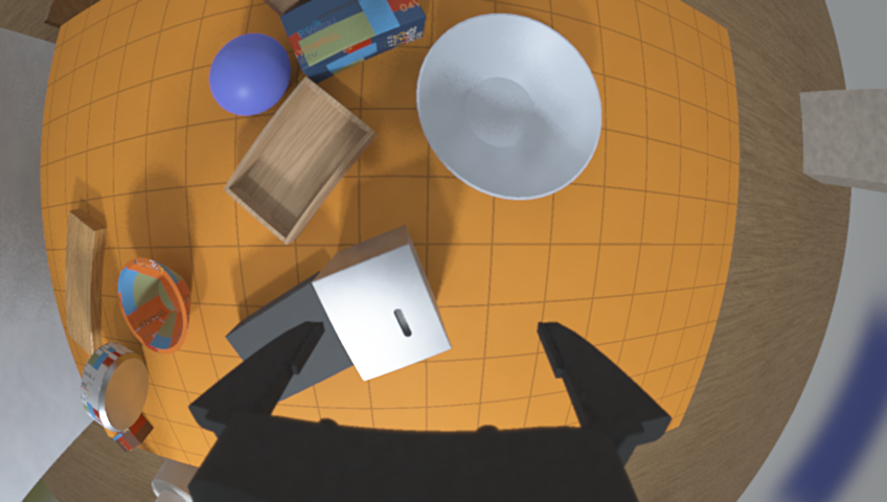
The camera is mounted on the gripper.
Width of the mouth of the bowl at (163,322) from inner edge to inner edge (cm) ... 7.3 cm
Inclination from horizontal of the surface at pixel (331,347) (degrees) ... 0 deg
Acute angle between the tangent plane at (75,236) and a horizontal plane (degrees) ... 0 deg
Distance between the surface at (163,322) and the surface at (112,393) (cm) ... 9.1 cm
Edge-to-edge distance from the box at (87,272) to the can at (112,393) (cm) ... 4.0 cm
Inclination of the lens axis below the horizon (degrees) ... 76 deg
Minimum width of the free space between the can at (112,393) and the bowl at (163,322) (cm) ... 3.7 cm
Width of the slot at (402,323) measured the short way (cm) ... 0.5 cm
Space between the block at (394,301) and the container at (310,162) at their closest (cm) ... 3.0 cm
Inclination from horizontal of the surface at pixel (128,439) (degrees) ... 1 deg
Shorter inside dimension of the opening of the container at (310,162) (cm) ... 5.6 cm
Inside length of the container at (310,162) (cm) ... 8.9 cm
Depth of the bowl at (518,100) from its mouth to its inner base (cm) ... 3.5 cm
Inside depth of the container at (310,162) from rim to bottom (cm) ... 1.9 cm
